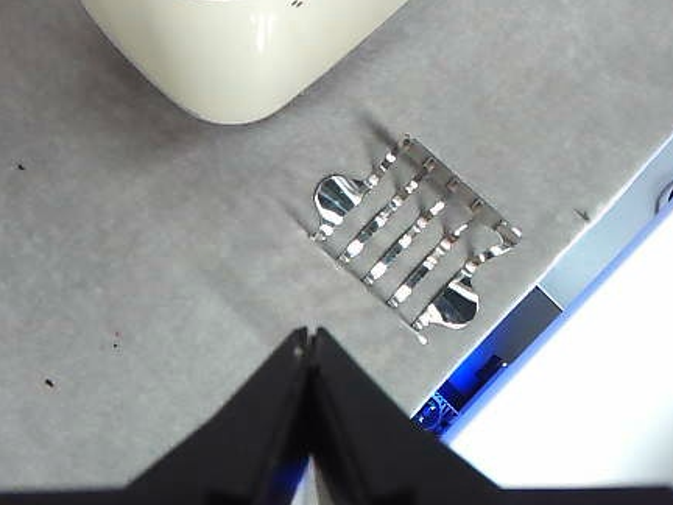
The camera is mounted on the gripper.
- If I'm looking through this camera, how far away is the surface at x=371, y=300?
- Approximately 40.9 centimetres.
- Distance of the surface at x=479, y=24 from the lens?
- Approximately 43.9 centimetres.
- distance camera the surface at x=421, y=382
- Approximately 40.6 centimetres.
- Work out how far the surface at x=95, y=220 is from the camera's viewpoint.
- Approximately 39.8 centimetres.
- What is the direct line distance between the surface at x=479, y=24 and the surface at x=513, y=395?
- Approximately 22.5 centimetres.
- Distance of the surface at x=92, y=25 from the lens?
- Approximately 41.2 centimetres.
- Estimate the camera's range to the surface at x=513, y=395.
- Approximately 41.1 centimetres.
